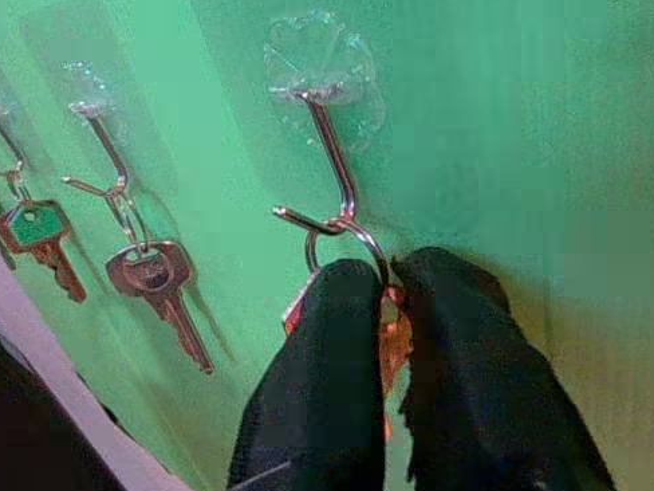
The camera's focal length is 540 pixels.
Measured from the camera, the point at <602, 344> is 8.9 centimetres away.
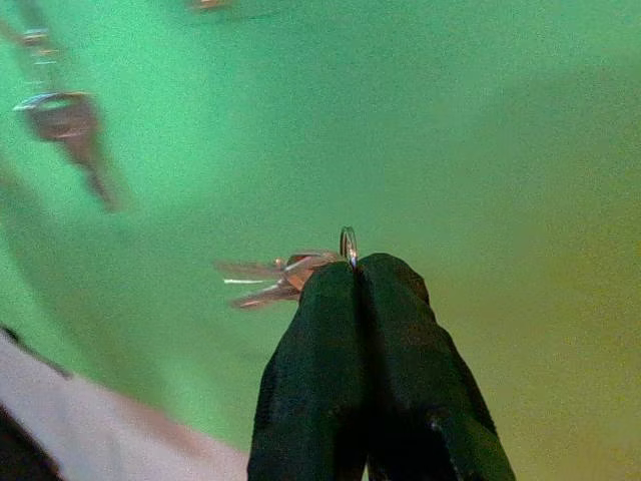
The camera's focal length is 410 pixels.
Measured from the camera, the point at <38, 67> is 15.6 centimetres away.
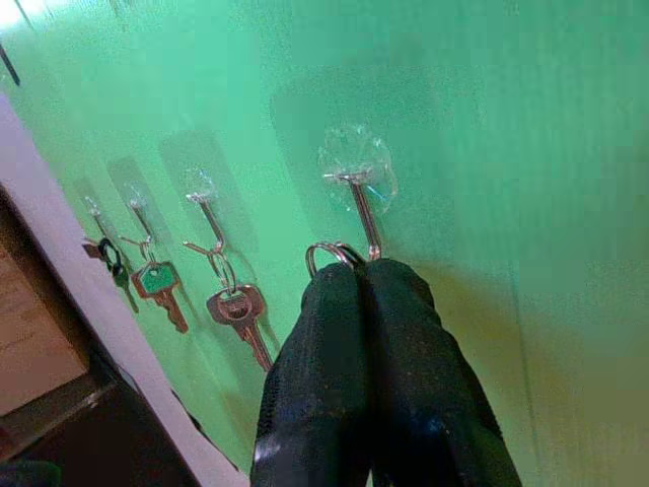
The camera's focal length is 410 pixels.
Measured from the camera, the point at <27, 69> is 25.6 centimetres away.
